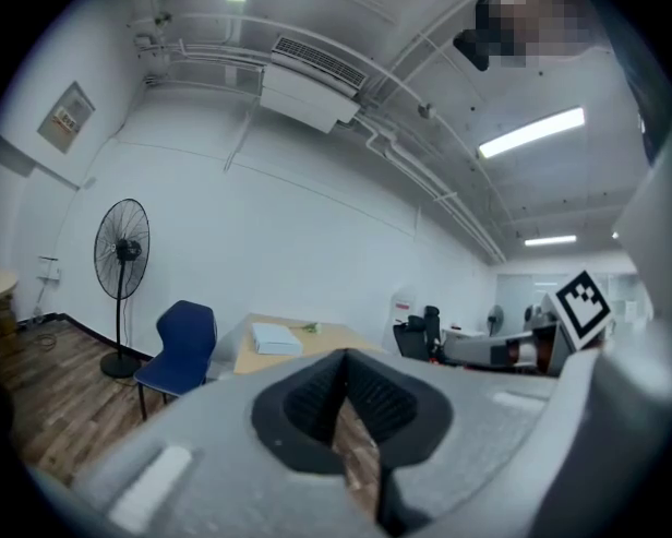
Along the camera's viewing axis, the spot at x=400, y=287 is 2.26 metres out.
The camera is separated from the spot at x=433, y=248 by 2.67 metres.
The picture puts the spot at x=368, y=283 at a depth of 2.02 metres.
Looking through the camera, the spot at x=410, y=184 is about 2.50 metres away.
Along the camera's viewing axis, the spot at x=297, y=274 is 1.64 metres out.
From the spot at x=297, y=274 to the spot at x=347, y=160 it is 1.63 metres.
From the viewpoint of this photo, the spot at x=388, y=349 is 2.09 metres away.
